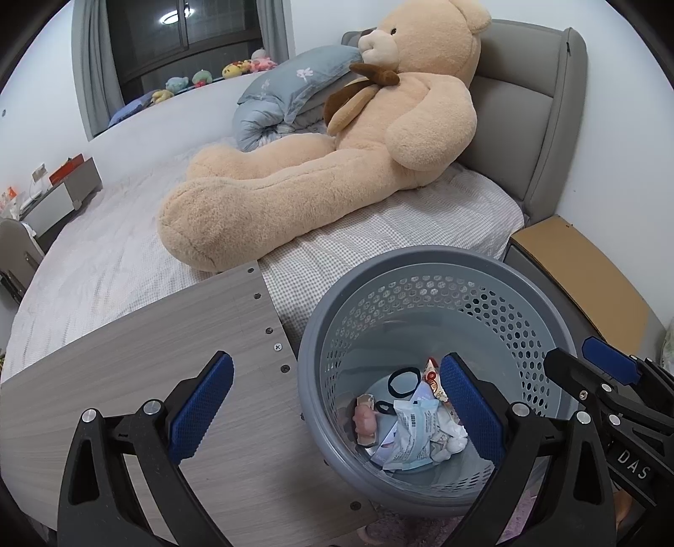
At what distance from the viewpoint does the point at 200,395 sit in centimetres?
7.5

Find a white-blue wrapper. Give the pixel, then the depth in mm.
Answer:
(415, 425), 305 mm

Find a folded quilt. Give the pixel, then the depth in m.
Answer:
(269, 122), 0.885 m

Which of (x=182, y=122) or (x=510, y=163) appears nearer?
(x=510, y=163)

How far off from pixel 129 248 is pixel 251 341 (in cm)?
62.9

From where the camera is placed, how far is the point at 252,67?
121.5 centimetres

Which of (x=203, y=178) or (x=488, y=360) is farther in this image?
(x=203, y=178)

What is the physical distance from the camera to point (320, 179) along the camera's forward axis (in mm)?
476

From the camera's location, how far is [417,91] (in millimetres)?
504

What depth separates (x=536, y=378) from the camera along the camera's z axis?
0.207m

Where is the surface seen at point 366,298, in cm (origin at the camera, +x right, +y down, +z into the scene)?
(3.1, 1.8, 28.2)

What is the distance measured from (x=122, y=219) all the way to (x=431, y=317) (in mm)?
1068

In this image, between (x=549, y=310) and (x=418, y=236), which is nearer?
(x=549, y=310)

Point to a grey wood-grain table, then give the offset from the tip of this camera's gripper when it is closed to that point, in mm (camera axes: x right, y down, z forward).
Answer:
(126, 358), offset (-256, 57, 94)

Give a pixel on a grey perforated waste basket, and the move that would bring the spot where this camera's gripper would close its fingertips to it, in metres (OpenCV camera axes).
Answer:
(530, 294), offset (0.210, -0.021, 0.093)

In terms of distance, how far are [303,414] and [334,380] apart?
9.6cm

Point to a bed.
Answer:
(105, 261)

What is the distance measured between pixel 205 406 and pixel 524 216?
2.937 feet

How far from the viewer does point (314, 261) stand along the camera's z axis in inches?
18.75

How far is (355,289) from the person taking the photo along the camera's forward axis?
260 millimetres

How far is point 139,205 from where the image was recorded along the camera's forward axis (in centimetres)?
77.1

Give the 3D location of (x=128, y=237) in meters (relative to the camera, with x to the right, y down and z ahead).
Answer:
(-0.657, -0.139, 0.606)

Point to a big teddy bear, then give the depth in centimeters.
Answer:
(337, 160), 51.8 centimeters
